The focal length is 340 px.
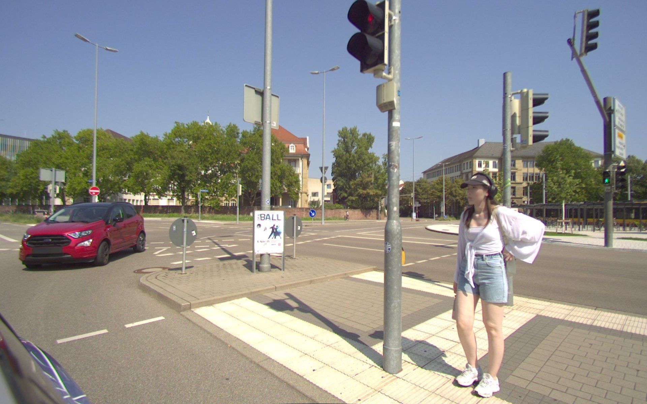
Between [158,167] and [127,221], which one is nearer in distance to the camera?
[127,221]

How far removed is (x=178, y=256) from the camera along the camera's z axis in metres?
10.6

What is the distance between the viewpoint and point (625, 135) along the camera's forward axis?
1449 centimetres

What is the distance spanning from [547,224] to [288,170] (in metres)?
67.7

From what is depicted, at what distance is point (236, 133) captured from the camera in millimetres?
68892

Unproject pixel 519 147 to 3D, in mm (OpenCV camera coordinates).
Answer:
(3016, -775, 5058)

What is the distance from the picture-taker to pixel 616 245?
14004 millimetres

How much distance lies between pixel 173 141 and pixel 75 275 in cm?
6227

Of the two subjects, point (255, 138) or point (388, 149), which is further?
point (255, 138)

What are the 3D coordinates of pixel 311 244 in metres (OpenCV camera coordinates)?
(-0.27, 1.75, 14.00)

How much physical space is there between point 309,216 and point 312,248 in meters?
13.7

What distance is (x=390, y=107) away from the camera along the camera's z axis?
9.77ft

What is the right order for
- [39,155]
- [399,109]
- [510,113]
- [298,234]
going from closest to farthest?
[399,109] → [510,113] → [298,234] → [39,155]

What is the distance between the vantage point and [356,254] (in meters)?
10.8

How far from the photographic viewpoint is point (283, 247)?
709cm

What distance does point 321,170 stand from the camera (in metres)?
27.1

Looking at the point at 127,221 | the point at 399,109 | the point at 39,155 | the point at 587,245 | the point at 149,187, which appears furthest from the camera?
the point at 39,155

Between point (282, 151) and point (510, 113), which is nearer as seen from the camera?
point (510, 113)

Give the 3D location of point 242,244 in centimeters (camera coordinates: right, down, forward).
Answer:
(-314, 176, 1383)

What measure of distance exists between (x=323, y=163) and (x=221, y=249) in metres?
15.7

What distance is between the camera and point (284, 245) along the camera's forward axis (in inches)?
280

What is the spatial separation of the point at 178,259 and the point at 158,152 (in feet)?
217

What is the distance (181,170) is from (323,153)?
98.2ft
